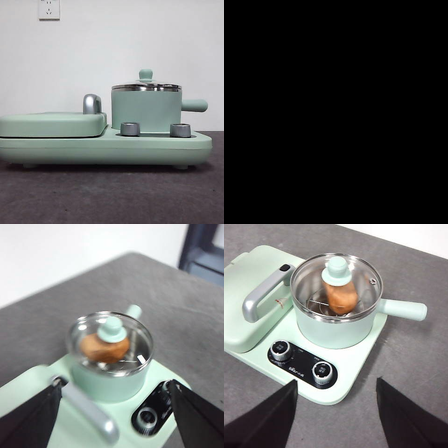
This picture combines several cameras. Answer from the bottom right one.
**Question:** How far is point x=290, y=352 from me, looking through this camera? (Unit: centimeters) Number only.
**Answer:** 36.5

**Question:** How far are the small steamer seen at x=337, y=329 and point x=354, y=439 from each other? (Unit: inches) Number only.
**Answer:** 7.3

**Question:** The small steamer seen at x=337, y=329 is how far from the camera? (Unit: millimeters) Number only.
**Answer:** 337

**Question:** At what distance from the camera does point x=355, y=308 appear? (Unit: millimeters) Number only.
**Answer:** 374

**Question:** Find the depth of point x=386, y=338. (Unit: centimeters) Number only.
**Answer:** 47.3

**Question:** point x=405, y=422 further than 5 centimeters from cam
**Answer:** Yes

